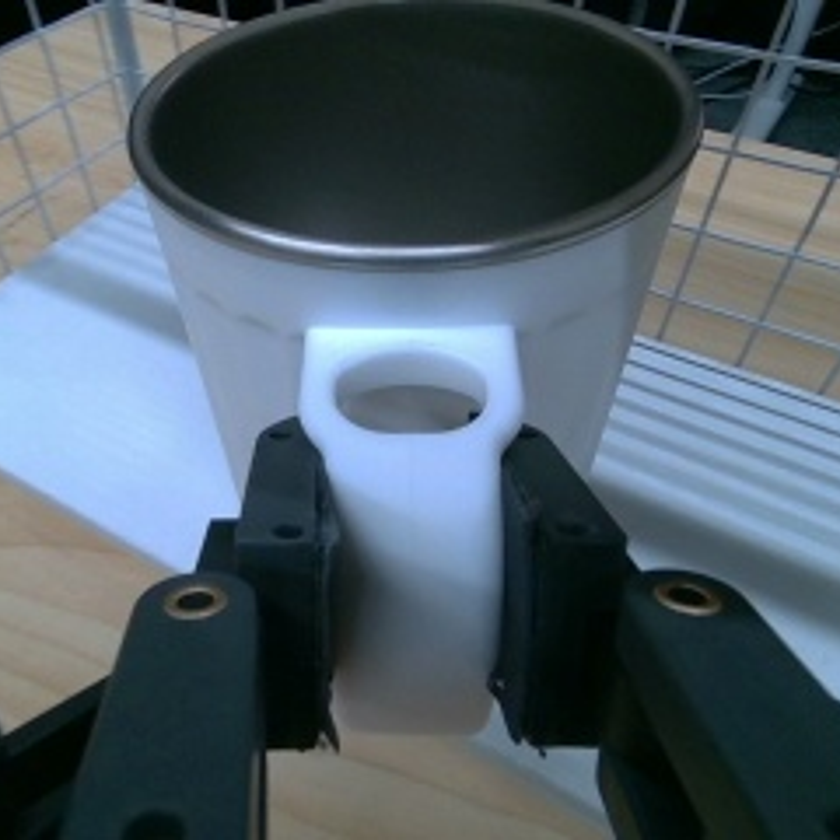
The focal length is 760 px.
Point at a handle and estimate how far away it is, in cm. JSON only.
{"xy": [414, 477], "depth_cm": 8.1}
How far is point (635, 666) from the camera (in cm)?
6.6
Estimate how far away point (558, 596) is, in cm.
7.1
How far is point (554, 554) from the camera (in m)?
0.070
